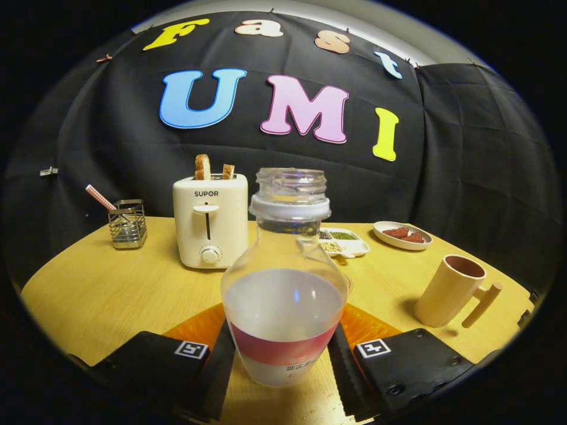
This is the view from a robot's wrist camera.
Taking depth into account, the small plate located at (x=403, y=235) and point (x=128, y=216) are 746 millimeters apart.
Of the small plate located at (x=403, y=235) and point (x=365, y=175), nearest the camera position is the small plate located at (x=403, y=235).
From where the picture was taken, the metal holder located at (x=127, y=223) is about 310 millimeters away.
Of the divided white dish located at (x=344, y=241) and the orange coaster located at (x=194, y=327), the lower depth value goes to the orange coaster.
The white toaster located at (x=211, y=221) appears at a camera distance of 270 millimeters.
The orange coaster located at (x=194, y=327) lies at a distance from the divided white dish located at (x=344, y=241) of about 413 millimeters.
The camera is separated from point (x=157, y=211) by 562 millimeters.
